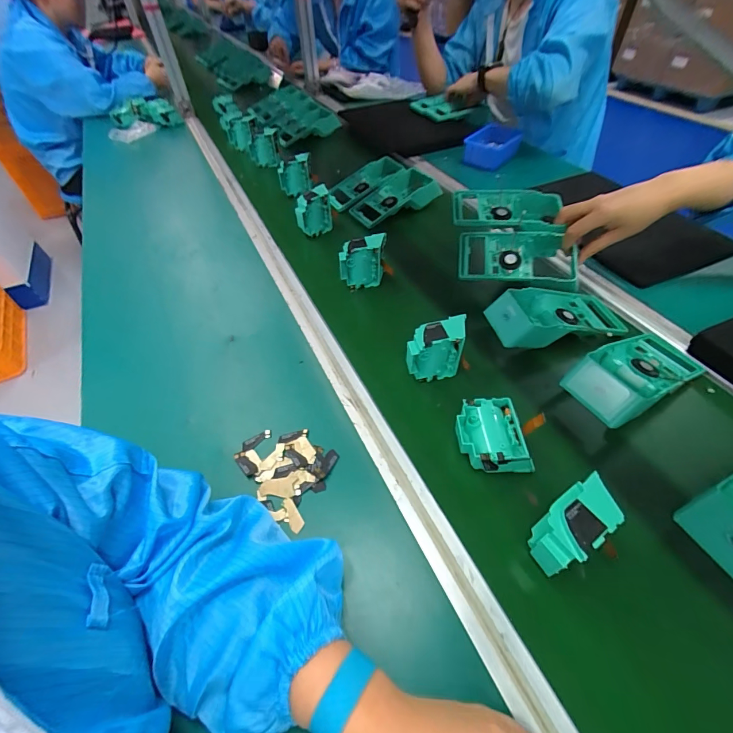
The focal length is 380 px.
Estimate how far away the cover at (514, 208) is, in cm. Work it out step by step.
Opposite edges: (453, 209), (561, 208)
Actual size ≈ 17.7 cm
Apparent size = √((561 - 453)² + (209 - 208)²) = 108 px
Distance from the camera = focal length × actual size / apparent size = 380 × 17.7 / 108 = 62.3 cm
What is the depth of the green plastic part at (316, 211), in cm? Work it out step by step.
Opposite edges: (315, 186), (314, 238)
Actual size ≈ 9.8 cm
Apparent size = √((315 - 314)² + (238 - 186)²) = 52 px
Distance from the camera = focal length × actual size / apparent size = 380 × 9.8 / 52 = 71.6 cm
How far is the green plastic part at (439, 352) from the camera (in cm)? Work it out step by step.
Opposite edges: (437, 321), (437, 380)
Actual size ≈ 7.5 cm
Apparent size = 380 - 321 = 59 px
Distance from the camera = focal length × actual size / apparent size = 380 × 7.5 / 59 = 48.3 cm
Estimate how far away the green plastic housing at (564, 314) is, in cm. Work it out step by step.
Opposite edges: (490, 327), (617, 316)
Actual size ≈ 18.0 cm
Apparent size = √((617 - 490)² + (327 - 316)²) = 127 px
Distance from the camera = focal length × actual size / apparent size = 380 × 18.0 / 127 = 53.9 cm
